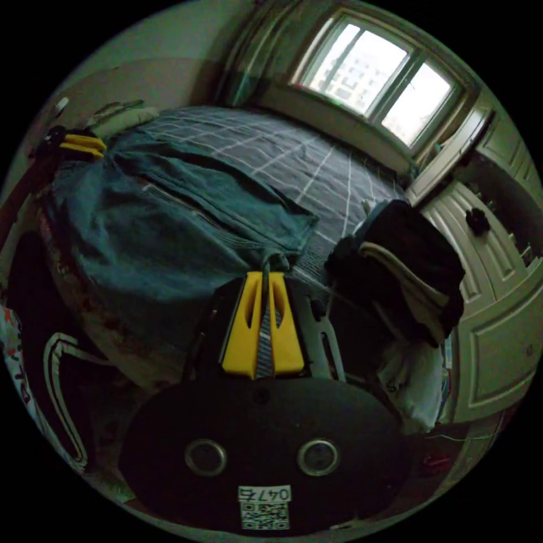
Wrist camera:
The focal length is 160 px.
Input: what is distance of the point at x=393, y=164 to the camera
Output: Depth: 1.318 metres.
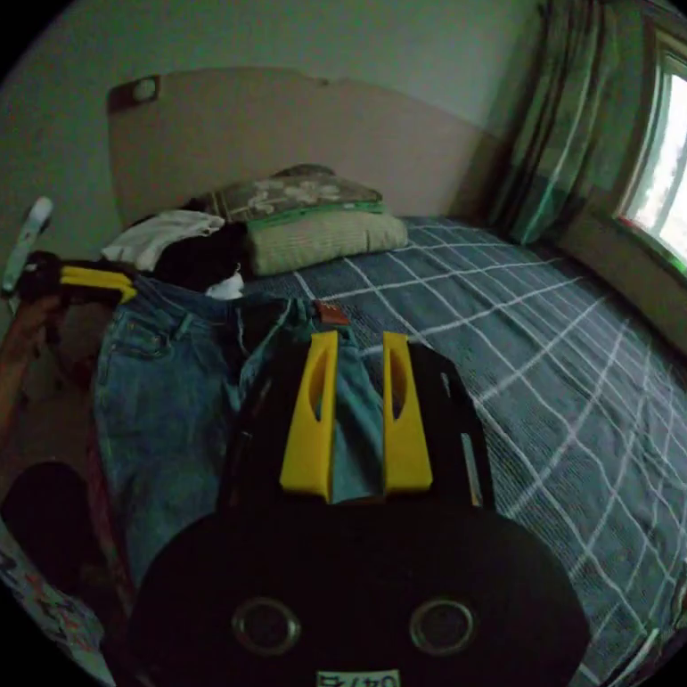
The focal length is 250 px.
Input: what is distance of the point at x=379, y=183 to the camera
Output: Depth: 1.097 metres.
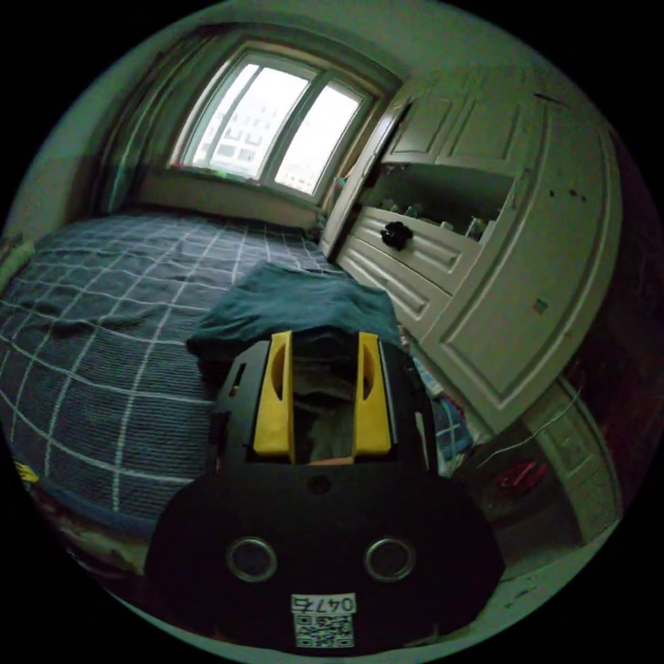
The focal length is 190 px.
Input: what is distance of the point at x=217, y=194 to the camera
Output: Depth: 1.393 metres.
